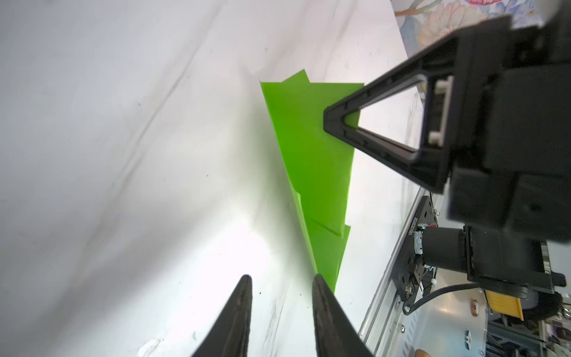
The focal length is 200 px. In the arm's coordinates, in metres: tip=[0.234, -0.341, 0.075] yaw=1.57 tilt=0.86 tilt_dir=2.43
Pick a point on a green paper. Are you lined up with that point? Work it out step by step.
Green paper: pixel (318, 156)
Where the gripper would land, going straight down: (223, 258)
Error right in the picture ≈ 0.053 m
Error up in the picture ≈ 0.071 m
Picture right, in the arm's axes = (cos(yaw), sin(yaw)) = (cos(1.57), sin(1.57)) = (0.001, 1.000)
Picture up, in the arm's axes = (-sin(yaw), cos(yaw)) = (-1.000, 0.001)
Move = error right * picture right + error up * picture up = 0.053 * (0.001, 1.000) + 0.071 * (-1.000, 0.001) = (-0.071, 0.053) m
Target = tip + move = (0.234, -0.341) + (-0.071, 0.053) = (0.163, -0.288) m
Distance to move = sqrt((-0.071)^2 + 0.053^2) = 0.089 m
Lined up (within 0.02 m)? 0.089 >= 0.02, so no
